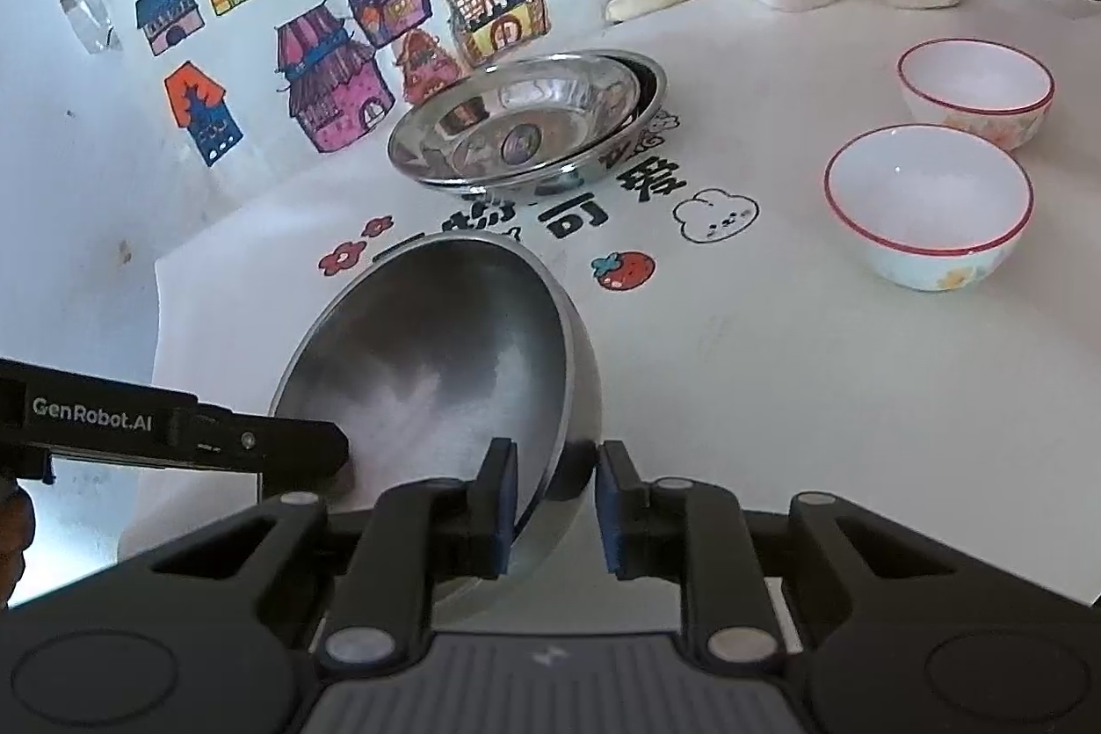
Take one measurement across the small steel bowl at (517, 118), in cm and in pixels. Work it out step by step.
Real size ~ 16.1 cm
Edge pixels: (389, 157), (638, 81)
Apparent size = sqrt((638 - 389)**2 + (157 - 81)**2) = 260 px
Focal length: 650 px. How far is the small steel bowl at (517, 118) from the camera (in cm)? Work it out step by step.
Distance from the camera = focal length * real size / apparent size = 650 * 16.1 / 260 = 40.3 cm
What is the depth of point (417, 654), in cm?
5.4
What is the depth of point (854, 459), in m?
0.197
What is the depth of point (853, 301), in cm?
24.6
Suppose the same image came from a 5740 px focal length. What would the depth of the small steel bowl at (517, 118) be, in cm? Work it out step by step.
Distance from the camera = focal length * real size / apparent size = 5740 * 16.1 / 260 = 355.4 cm
